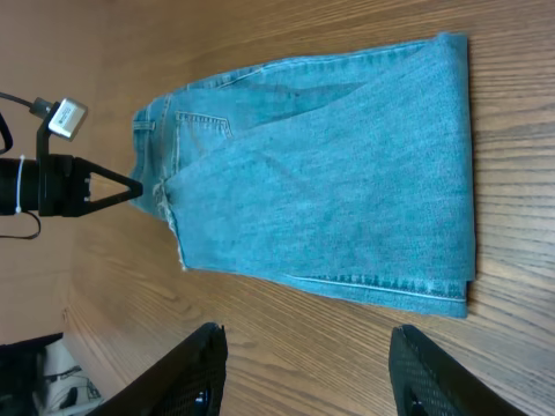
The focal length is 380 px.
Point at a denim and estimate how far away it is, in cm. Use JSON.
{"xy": [303, 169], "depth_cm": 39.1}
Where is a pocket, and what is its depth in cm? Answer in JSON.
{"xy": [202, 131], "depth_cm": 49.4}
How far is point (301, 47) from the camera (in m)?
0.436
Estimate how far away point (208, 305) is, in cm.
51.3
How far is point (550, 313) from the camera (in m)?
0.256
